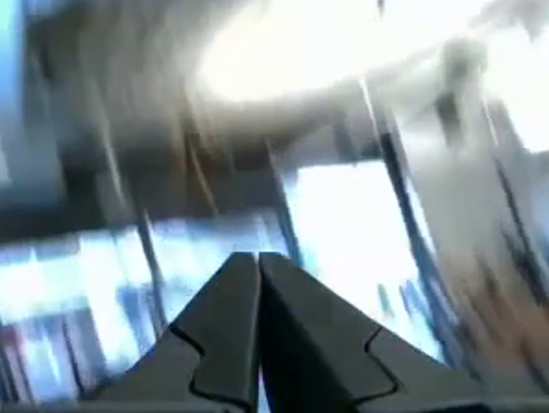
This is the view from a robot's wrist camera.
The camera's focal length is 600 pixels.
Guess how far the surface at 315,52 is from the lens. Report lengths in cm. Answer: Roughly 319 centimeters from the viewpoint.
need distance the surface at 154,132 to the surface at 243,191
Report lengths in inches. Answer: It's about 24 inches.
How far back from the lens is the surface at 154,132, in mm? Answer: The depth is 3320 millimeters.
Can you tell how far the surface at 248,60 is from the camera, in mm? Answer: Roughly 3088 millimeters.
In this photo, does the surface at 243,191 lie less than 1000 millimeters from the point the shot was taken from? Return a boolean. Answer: False
